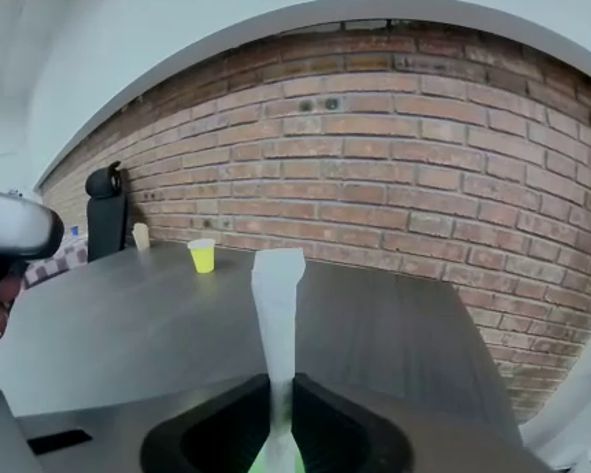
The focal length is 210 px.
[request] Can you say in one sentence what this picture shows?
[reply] A gripper holds a long white object above a dark table, with a brick wall behind it.
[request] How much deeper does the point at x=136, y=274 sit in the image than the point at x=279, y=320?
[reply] 402 millimetres.
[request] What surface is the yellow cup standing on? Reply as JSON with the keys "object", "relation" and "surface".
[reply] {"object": "yellow cup", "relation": "on", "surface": "dark table"}
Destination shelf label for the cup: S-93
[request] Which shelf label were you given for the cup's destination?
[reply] Shelf S-93
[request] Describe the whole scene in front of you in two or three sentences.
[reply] A dark grey table stands against a red-brown brick wall, and a yellow cup with a white rim sits near its far edge. My black gripper fingers hold a long, pale object that widens towards its far end. On the left there is a tall black object with a rounded top, some checkered fabric, and part of a rounded silver and black object.
